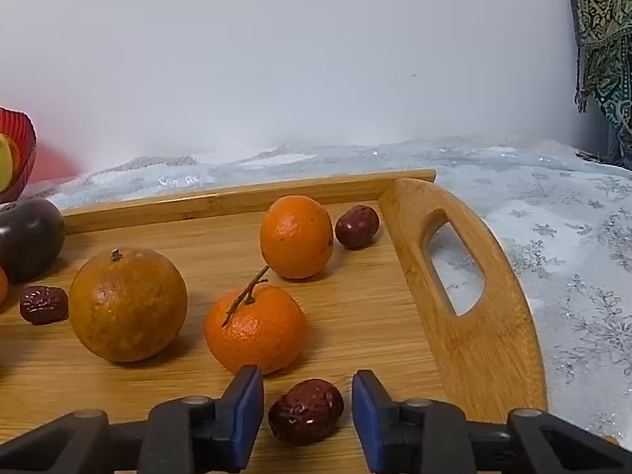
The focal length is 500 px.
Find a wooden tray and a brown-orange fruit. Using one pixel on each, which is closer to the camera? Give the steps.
Wooden tray: pixel (380, 309), depth ~ 22.9 cm
Brown-orange fruit: pixel (127, 297), depth ~ 18.9 cm
Compare the depths: 18.9 < 22.9
Answer: brown-orange fruit
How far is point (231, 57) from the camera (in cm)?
58.2
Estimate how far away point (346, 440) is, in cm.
16.3
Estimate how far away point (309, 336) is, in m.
0.217
